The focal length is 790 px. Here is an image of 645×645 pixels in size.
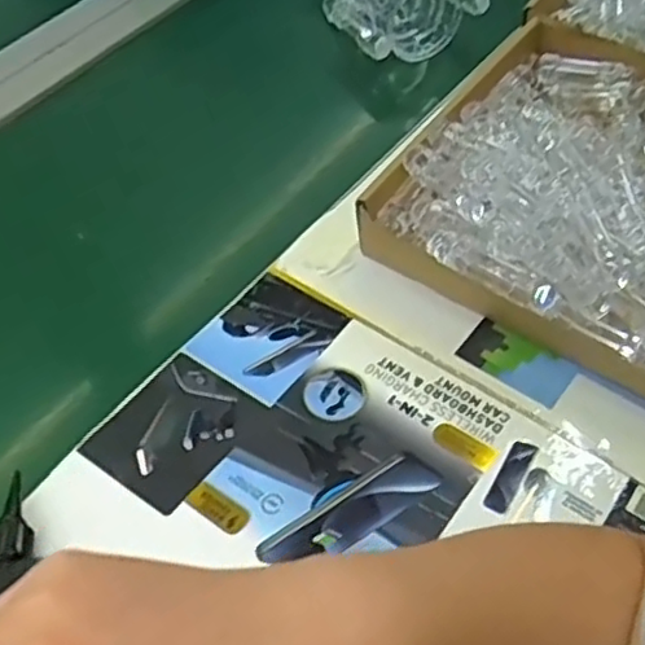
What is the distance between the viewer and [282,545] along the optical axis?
1.535 feet

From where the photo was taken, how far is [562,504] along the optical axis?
467 millimetres

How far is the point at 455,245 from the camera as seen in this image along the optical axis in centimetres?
52.3

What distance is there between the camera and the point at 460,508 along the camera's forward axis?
47.1 cm

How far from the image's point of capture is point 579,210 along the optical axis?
512 mm

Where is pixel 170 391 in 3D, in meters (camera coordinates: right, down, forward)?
(-0.100, 0.046, 0.541)

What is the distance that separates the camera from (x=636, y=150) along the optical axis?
0.62m

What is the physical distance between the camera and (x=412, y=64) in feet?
2.46

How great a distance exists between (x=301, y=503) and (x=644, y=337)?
0.794ft

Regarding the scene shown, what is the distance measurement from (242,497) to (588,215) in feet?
0.94

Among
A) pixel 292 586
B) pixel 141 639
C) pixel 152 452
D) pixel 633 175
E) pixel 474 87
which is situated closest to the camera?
pixel 141 639

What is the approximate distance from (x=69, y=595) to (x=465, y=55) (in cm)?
69.9

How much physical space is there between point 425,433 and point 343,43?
0.42 metres

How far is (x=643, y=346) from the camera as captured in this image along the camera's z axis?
1.568 ft

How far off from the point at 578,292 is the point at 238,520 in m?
0.26

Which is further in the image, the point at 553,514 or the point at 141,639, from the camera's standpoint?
the point at 553,514

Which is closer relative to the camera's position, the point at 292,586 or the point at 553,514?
the point at 292,586

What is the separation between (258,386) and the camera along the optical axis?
53.4 centimetres

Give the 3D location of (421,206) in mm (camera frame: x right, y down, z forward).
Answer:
(70, -81, 554)

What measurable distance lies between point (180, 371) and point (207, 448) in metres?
0.07

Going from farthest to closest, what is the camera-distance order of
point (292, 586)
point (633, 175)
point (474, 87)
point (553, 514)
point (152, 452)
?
point (474, 87) → point (633, 175) → point (152, 452) → point (553, 514) → point (292, 586)

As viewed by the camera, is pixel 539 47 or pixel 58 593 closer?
pixel 58 593

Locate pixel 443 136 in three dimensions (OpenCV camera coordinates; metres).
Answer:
(0.090, -0.138, 0.585)
